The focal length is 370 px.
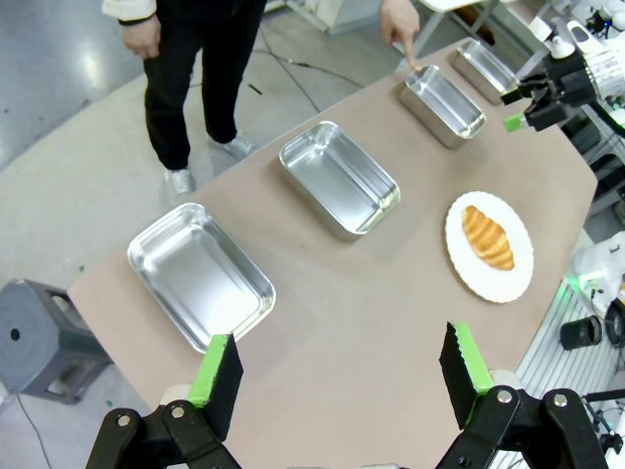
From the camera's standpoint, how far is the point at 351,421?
1.577 feet

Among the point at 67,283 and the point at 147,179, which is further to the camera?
the point at 147,179

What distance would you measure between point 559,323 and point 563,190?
361mm

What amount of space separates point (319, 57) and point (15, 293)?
1.898 m

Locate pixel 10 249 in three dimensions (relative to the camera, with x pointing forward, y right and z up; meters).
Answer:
(1.193, -1.306, -0.056)

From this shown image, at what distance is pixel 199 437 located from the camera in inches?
3.30

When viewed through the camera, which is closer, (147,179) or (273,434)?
(273,434)

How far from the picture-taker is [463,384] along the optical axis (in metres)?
0.108

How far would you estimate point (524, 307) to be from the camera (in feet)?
2.074

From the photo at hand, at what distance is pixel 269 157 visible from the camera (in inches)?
23.37

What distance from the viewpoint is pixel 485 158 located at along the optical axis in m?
0.742

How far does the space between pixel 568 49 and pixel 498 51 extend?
2.704 m

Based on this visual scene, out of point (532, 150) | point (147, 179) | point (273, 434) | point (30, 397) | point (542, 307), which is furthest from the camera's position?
point (147, 179)

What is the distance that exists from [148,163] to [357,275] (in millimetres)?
1284

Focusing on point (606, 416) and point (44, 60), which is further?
point (44, 60)

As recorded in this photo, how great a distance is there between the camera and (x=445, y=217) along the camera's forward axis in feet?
2.136

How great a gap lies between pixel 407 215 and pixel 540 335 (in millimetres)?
549

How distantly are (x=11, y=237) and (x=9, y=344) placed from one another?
2.443ft

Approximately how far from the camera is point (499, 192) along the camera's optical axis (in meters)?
0.717

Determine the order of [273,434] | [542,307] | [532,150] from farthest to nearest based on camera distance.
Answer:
[532,150] → [542,307] → [273,434]

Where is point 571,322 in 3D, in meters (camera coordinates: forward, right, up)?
(0.796, 0.702, -0.236)

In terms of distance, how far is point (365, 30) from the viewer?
85.89 inches

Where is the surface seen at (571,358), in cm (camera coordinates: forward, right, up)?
(79.5, 72.1, -34.3)
